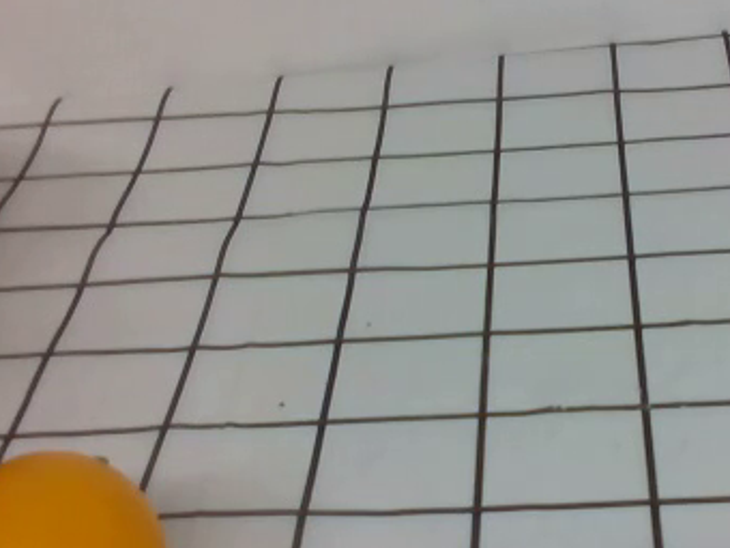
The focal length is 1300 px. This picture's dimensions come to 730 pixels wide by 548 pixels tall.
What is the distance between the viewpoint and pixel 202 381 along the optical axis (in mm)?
434

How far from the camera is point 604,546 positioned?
351 millimetres

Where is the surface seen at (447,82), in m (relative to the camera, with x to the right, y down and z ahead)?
(0.036, -0.083, 0.575)

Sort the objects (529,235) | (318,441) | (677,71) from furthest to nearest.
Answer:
(677,71), (529,235), (318,441)

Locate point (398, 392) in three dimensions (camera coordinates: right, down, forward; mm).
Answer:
(10, 38, 415)

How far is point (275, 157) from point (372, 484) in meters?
0.197

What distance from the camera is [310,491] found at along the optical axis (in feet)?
1.265

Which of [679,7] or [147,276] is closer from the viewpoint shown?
[147,276]

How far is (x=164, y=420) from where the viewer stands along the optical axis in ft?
1.381

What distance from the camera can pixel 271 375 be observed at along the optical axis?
0.431 m

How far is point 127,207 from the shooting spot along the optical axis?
528 millimetres

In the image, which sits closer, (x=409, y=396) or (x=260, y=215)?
(x=409, y=396)

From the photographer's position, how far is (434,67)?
1.927 ft

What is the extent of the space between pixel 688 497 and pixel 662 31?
27.9 cm

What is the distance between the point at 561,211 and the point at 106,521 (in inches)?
9.05

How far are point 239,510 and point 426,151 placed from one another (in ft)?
0.659

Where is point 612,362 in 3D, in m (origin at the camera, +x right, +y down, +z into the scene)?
(0.080, 0.028, 0.413)

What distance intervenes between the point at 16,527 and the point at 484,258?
21.2cm

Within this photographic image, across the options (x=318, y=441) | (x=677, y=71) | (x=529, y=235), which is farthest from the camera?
(x=677, y=71)

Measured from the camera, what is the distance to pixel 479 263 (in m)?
0.466

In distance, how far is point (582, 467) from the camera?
376 mm

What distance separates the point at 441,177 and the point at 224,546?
197 mm

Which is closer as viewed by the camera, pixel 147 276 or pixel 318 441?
pixel 318 441
